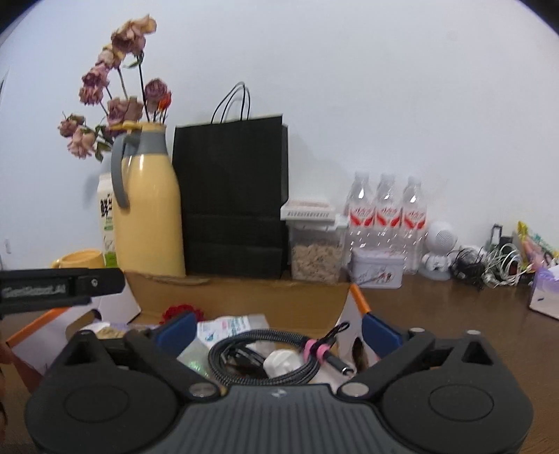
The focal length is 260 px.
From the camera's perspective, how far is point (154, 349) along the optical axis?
7.3cm

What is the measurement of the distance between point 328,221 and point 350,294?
18.6cm

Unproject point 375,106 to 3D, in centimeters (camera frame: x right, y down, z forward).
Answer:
(22.5, -34.4, 51.3)

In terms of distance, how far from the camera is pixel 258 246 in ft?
1.698

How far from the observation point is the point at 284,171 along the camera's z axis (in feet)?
1.631

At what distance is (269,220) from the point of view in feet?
1.642

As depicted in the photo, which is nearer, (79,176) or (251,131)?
(251,131)

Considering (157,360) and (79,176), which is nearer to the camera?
(157,360)

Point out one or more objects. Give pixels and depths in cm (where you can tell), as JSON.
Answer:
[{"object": "black paper bag", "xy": [232, 195], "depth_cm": 51.0}, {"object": "tin", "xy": [377, 269], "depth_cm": 47.5}, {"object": "white plug", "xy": [283, 361], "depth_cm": 18.2}, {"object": "yellow thermos jug", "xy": [146, 206], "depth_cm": 39.5}, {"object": "coiled braided cable", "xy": [258, 352]}, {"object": "cereal container", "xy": [316, 251], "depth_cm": 49.0}]

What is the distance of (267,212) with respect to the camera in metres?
0.499

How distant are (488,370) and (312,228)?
427 millimetres

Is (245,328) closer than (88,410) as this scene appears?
No

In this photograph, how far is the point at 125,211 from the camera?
0.385 metres

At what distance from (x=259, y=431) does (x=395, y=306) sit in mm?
412

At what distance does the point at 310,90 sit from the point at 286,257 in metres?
0.398

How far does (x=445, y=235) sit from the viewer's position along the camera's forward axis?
0.500 meters

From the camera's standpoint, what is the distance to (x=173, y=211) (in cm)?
44.2

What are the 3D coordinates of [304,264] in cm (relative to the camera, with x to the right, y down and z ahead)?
(4.7, 2.4, 50.2)
